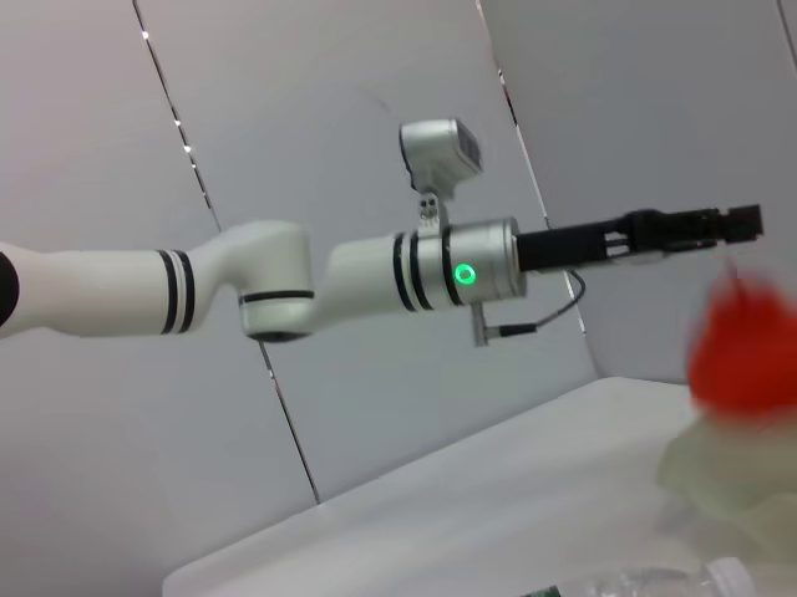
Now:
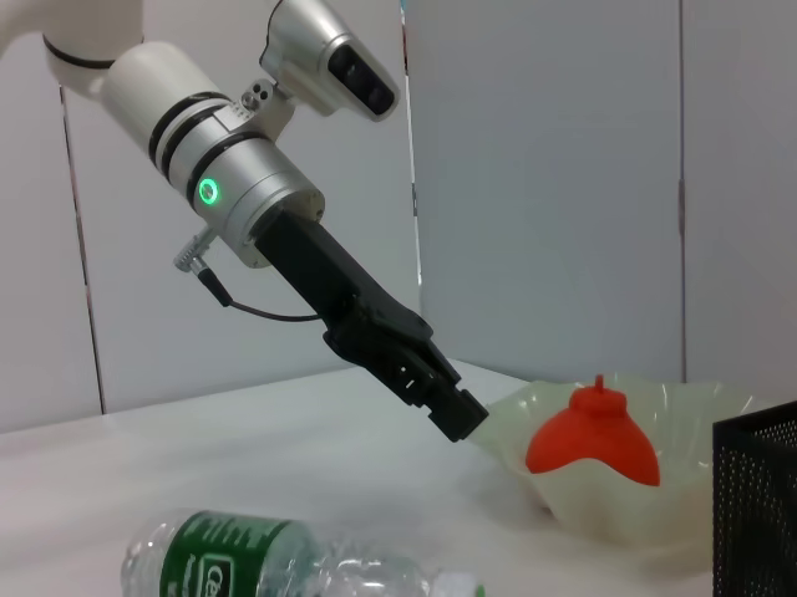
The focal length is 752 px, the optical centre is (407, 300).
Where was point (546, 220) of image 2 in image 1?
hidden
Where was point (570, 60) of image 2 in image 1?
[674, 66]
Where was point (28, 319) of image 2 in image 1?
[237, 434]
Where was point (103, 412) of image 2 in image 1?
[318, 501]
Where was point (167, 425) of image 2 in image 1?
[376, 506]
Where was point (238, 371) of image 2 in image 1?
[426, 436]
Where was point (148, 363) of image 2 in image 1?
[346, 448]
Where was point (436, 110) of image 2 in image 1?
[550, 143]
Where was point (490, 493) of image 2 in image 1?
[701, 529]
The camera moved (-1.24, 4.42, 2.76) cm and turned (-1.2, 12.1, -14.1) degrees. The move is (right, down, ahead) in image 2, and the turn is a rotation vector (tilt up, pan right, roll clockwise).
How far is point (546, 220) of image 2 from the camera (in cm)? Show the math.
In image 1: hidden, so can't triangulate
Depth ≈ 78.8 cm
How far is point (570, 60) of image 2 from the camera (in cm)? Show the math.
In image 1: (674, 66)
Lens distortion: small
Without the rotation = (674, 66) rotated by (1.2, -12.1, 14.1) degrees = (555, 112)
Shift in y = 112 − 60 = 52 px
Pixels from centre = 112 − 300 = -188 px
Depth = (focal length × move down − pixels from centre × move ahead) / shift = (752 × 4.42 − (-188) × 2.76) / 52 = (3323.84 − (-518.88)) / 52 = 3842.72 / 52 = 73.9 cm
